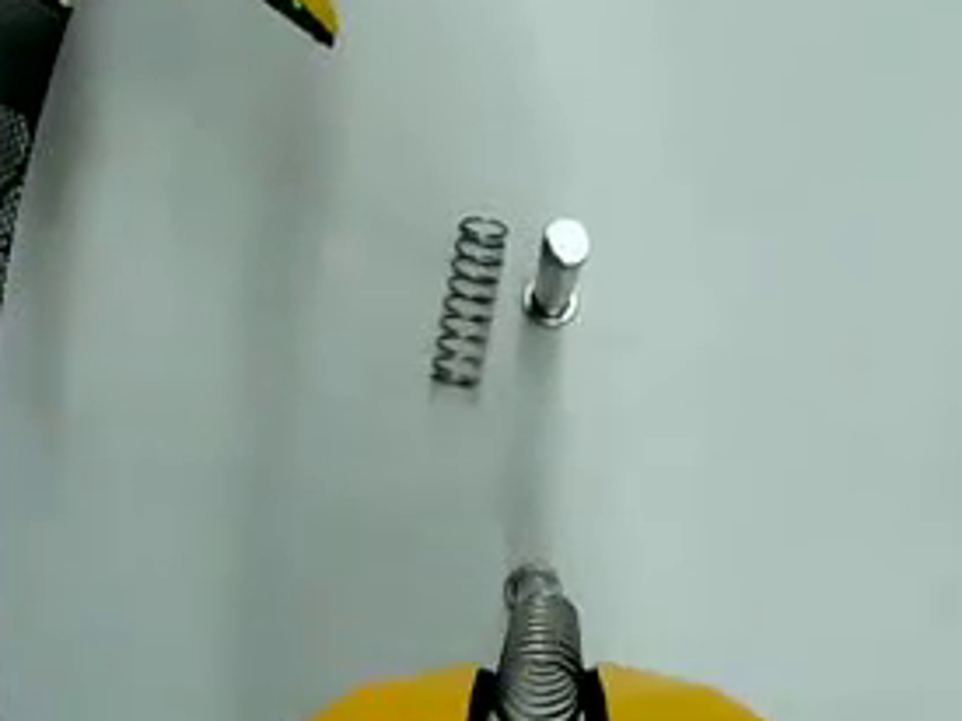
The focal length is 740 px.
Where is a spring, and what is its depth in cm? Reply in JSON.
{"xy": [477, 253], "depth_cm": 23.4}
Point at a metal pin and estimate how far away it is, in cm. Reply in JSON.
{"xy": [564, 253], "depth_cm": 17.6}
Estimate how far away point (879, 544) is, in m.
0.22
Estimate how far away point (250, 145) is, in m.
0.24
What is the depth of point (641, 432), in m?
0.23
